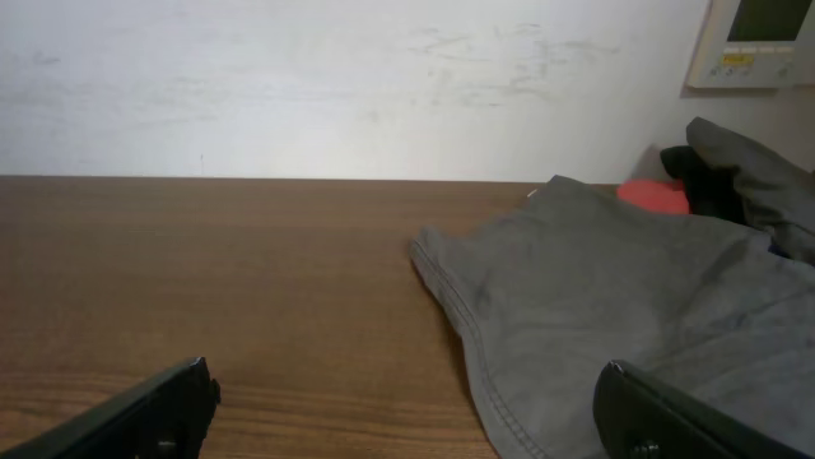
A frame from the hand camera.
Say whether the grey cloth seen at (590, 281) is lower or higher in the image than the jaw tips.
higher

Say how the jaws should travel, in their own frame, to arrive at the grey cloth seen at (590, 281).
6.9 inches right; 5.4 inches down; 10.4 inches forward

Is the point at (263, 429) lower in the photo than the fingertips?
yep

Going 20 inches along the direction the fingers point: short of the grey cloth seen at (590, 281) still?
nope

